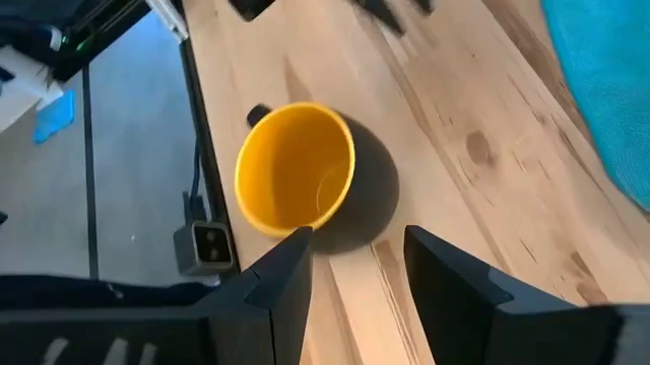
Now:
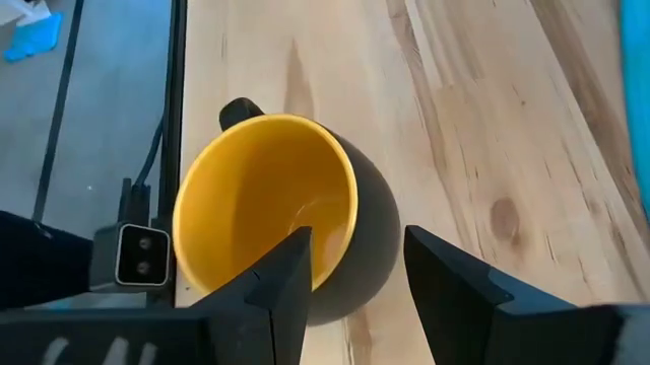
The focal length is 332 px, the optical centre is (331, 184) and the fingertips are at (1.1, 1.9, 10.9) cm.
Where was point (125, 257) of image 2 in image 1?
[200, 246]
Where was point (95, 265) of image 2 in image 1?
[181, 256]
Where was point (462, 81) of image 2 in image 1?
[424, 52]
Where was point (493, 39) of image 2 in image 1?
[441, 13]
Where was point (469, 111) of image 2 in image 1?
[434, 74]
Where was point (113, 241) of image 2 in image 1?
[189, 237]
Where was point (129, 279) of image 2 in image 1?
[207, 260]
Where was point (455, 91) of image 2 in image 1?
[421, 61]
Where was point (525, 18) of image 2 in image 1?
out of view
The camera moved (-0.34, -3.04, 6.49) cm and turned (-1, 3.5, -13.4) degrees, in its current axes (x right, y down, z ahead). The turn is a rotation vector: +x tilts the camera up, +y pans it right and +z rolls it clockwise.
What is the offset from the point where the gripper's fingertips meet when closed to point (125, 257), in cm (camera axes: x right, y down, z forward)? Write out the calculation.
Match in image 1: (200, 246)
Lens distortion: small
With the camera's turn undone = (200, 246) rotated by (1, -3.5, 13.4) degrees = (166, 206)
Shift in y = 206 − 257 = -51 px
Pixels from centre = 206 − 184 = 22 px
Depth = (focal length × move down − pixels from centre × move ahead) / shift = (332 × (-3.04) − 22 × 6.49) / (-51) = (-1009.28 − 142.78) / (-51) = -1152.06 / (-51) = 22.6 cm
Right of the camera ≈ -14.3 cm
Down from the camera ≈ 5.0 cm
From the fingertips = (right, down, depth) − fingertips = (-14.3, 5.0, 22.6) − (1.1, 1.9, 10.9) = (-15.4, 3.1, 11.7) cm
Between the fingers? no
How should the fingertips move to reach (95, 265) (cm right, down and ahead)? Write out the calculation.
Match in image 1: (181, 256)
Lens distortion: small
With the camera's turn undone = (181, 256) rotated by (1, -3.5, 13.4) degrees = (144, 212)
Shift in y = 212 − 265 = -53 px
Pixels from centre = 212 − 184 = 28 px
Depth = (focal length × move down − pixels from centre × move ahead) / shift = (332 × (-3.04) − 28 × 6.49) / (-53) = (-1009.28 − 181.72) / (-53) = -1191 / (-53) = 22.5 cm
Right of the camera ≈ -16.2 cm
Down from the camera ≈ 5.5 cm
From the fingertips = (right, down, depth) − fingertips = (-16.2, 5.5, 22.5) − (1.1, 1.9, 10.9) = (-17.3, 3.6, 11.6) cm
Between the fingers? no
